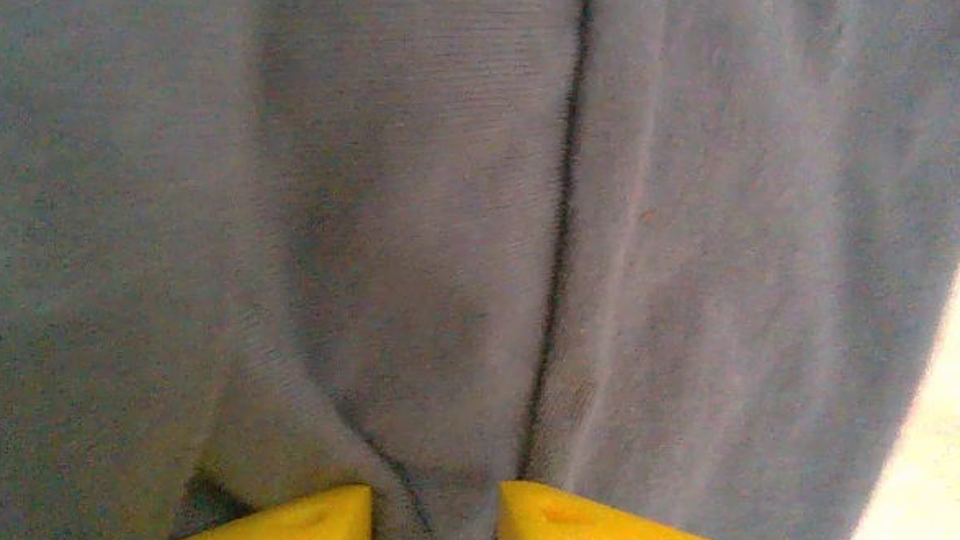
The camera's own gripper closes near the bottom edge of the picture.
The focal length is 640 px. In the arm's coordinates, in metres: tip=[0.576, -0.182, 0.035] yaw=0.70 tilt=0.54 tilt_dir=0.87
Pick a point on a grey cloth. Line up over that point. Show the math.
Grey cloth: at (427, 192)
Where the gripper would land: (432, 515)
Error right in the picture ≈ 0.003 m
Error up in the picture ≈ 0.046 m
Picture right, in the arm's axes = (cos(yaw), sin(yaw)) = (cos(0.70), sin(0.70)) = (0.765, 0.644)
Picture up, in the arm's axes = (-sin(yaw), cos(yaw)) = (-0.644, 0.765)
Move = error right × picture right + error up × picture up = 0.003 × (0.765, 0.644) + 0.046 × (-0.644, 0.765) = (-0.027, 0.037) m
Target = tip + move = (0.576, -0.182) + (-0.027, 0.037) = (0.549, -0.145) m
Distance to move = √((-0.027)² + 0.037²) = 0.046 m
Lined up already (within 0.02 m)? 0.046 ≥ 0.02, so no
